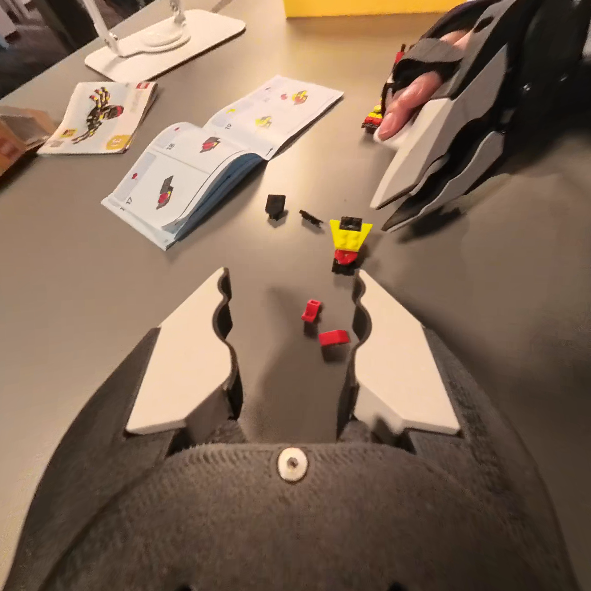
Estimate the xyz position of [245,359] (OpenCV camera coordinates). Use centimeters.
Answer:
(-3.3, 4.2, 16.1)

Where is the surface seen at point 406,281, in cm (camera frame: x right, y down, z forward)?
(7.9, -1.0, 17.6)

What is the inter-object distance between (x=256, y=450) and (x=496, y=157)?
0.768 feet

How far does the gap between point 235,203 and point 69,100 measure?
1.105 ft

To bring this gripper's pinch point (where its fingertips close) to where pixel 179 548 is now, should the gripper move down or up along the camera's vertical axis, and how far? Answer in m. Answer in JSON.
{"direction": "down", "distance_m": 0.056}

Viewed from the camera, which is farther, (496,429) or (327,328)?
(327,328)

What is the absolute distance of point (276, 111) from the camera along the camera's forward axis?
28.1cm

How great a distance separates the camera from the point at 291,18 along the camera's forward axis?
1.321 feet

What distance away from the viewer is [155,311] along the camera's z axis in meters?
0.182

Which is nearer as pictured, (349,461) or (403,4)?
(349,461)

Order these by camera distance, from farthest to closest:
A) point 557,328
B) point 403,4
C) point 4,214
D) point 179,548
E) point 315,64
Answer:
point 403,4
point 315,64
point 4,214
point 557,328
point 179,548

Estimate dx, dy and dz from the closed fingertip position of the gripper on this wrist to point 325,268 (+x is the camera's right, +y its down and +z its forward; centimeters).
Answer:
(2.2, -0.5, 3.4)

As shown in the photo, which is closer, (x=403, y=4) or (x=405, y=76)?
(x=405, y=76)

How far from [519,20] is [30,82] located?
603 millimetres

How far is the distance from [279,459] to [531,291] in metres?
0.199

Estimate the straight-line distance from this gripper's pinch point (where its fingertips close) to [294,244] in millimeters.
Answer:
53

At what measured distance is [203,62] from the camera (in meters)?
0.359

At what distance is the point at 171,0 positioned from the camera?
0.401m

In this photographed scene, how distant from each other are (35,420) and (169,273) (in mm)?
121

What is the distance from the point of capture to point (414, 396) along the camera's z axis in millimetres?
67

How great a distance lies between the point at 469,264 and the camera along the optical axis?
0.582ft

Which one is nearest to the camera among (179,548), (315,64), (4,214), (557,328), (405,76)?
(179,548)

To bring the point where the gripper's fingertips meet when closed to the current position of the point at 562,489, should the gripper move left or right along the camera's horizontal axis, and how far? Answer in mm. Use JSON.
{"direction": "right", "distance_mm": 127}

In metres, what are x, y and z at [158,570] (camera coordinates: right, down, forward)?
(-0.021, 0.042, 0.038)

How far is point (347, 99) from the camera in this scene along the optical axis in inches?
11.20

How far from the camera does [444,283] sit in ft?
0.566

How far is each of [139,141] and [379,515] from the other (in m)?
0.373
